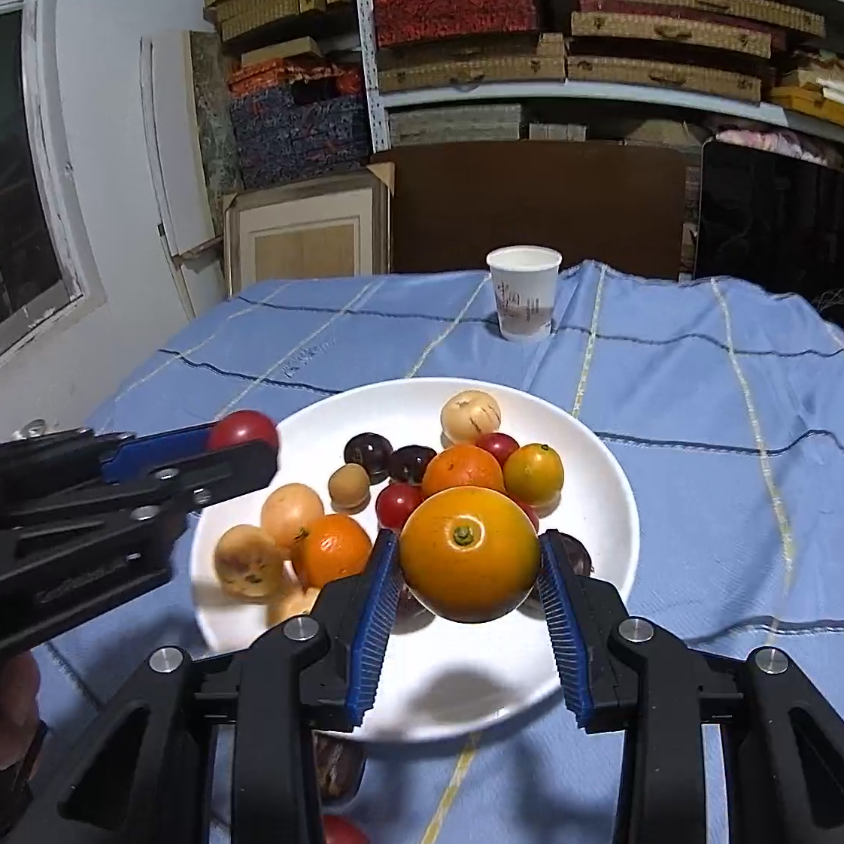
If a divider were set up midway between the white paper cup and the small red cherry tomato at pixel 240,426, which compartment would the small red cherry tomato at pixel 240,426 end up in, from the camera's view: left or right?
Answer: left
Moving a pointer leftward across the image, is the white paper cup reached after the small red cherry tomato at pixel 240,426?
Answer: no
If the robot collected items in top-down order as shown in the photo, which of the white paper cup or the small red cherry tomato at pixel 240,426 would be collected later?
Answer: the small red cherry tomato
If the photo is cropped starting at the upper edge, would the small red cherry tomato at pixel 240,426 be removed before the white paper cup?
Answer: no
